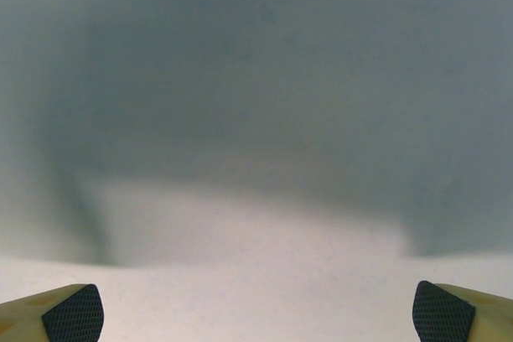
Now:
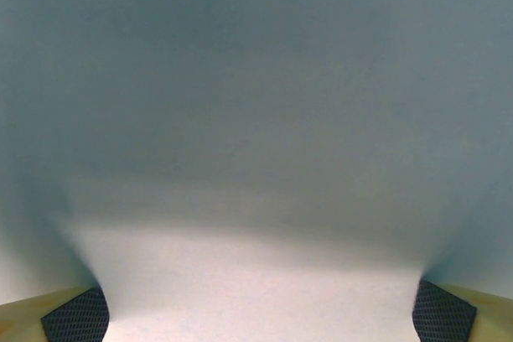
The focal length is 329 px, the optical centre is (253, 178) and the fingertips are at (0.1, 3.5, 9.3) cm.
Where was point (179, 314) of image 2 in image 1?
[186, 294]
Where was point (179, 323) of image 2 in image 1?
[185, 302]
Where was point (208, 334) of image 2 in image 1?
[210, 313]
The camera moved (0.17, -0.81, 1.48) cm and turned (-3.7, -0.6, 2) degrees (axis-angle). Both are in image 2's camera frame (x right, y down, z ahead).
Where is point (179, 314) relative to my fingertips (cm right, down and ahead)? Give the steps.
Match in image 1: (186, 294)
Lens distortion: small
Without the rotation = (186, 294) rotated by (3.7, 0.6, -2) degrees = (195, 273)
Disparity in y = 273 - 314 = -41 px
Pixels from centre = 273 - 178 = 95 px
Depth = (focal length * move down - pixels from centre * move ahead) / disparity = (329 * (-0.81) - 95 * 1.48) / (-41) = (-266.49 - 140.6) / (-41) = -407.09 / (-41) = 9.9 cm
Right of the camera = (x - centre x) * depth / focal length = (179 - 253) * 9.9 / 329 = -2.2 cm
Down from the camera = (y - centre y) * depth / focal length = (314 - 178) * 9.9 / 329 = 4.1 cm
Offset = (right, down, depth) - fingertips = (-2.2, 4.1, 9.9) - (0.1, 3.5, 9.3) = (-2.3, 0.6, 0.6) cm
Would the fingertips close on that exact spot? maybe
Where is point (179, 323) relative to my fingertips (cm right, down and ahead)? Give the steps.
Match in image 1: (185, 302)
Lens distortion: small
Without the rotation = (185, 302) rotated by (3.7, 0.6, -2) degrees = (194, 280)
Disparity in y = 280 - 323 = -43 px
Pixels from centre = 280 - 178 = 102 px
Depth = (focal length * move down - pixels from centre * move ahead) / disparity = (329 * (-0.81) - 102 * 1.48) / (-43) = (-266.49 - 150.96) / (-43) = -417.45 / (-43) = 9.7 cm
Right of the camera = (x - centre x) * depth / focal length = (179 - 253) * 9.7 / 329 = -2.2 cm
Down from the camera = (y - centre y) * depth / focal length = (323 - 178) * 9.7 / 329 = 4.3 cm
Offset = (right, down, depth) - fingertips = (-2.2, 4.3, 9.7) - (0.1, 3.5, 9.3) = (-2.3, 0.8, 0.4) cm
Would the fingertips close on that exact spot? maybe
